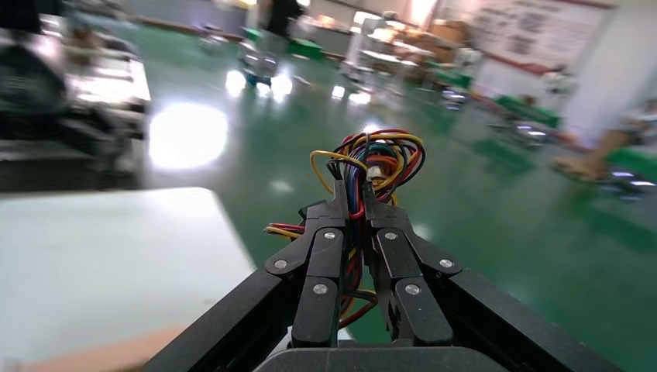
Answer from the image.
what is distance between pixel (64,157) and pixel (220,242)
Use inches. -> roughly 47.3 in
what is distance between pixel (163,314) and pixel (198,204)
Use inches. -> roughly 17.3 in
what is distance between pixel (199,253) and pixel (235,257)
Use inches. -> roughly 3.9 in
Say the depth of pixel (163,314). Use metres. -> 0.752 m, roughly.
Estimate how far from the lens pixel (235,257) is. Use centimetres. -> 96.4 cm.
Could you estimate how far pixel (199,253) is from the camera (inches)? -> Roughly 37.0 in from the viewpoint.
